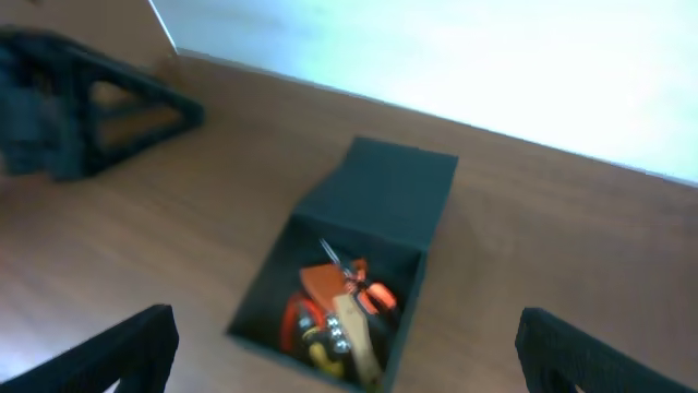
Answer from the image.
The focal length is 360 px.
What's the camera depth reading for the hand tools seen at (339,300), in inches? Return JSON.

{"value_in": 18.5}

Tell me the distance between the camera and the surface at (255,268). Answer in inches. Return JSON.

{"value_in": 21.6}

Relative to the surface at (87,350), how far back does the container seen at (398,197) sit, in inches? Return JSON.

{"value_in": 19.6}

